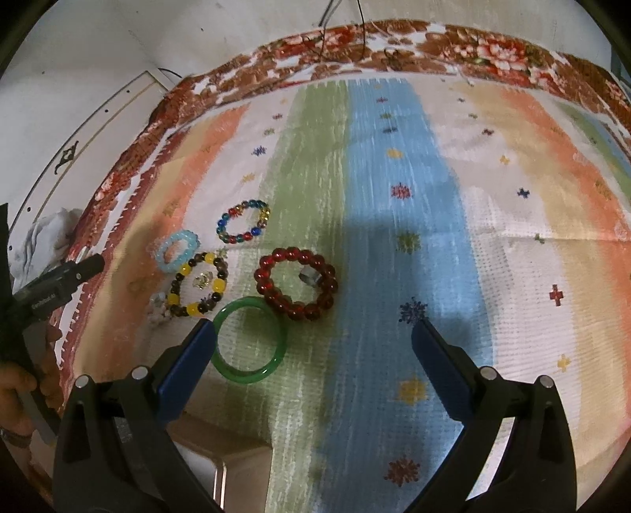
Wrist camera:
The distance from the camera to the spot at pixel (355, 390) is 14.9 cm.
Looking through the camera, the spot at pixel (361, 69) is about 43.8 cm away.
When the spot at pixel (159, 316) and the spot at pixel (190, 410) are compared by distance to the camera, the closer is the spot at pixel (190, 410).
Between the spot at pixel (252, 158) and the spot at pixel (309, 410), the lens is nearest to the spot at pixel (309, 410).
The straight-line distance between the spot at pixel (483, 285) and the spot at pixel (309, 410) is 16.3 cm.
The spot at pixel (483, 285) appears at a camera distance of 15.7 cm.
Taking depth into account, the spot at pixel (159, 316) and the spot at pixel (361, 69) are 61.7 cm apart.
The spot at pixel (355, 390) and the spot at pixel (252, 158) are 32.1 cm apart.
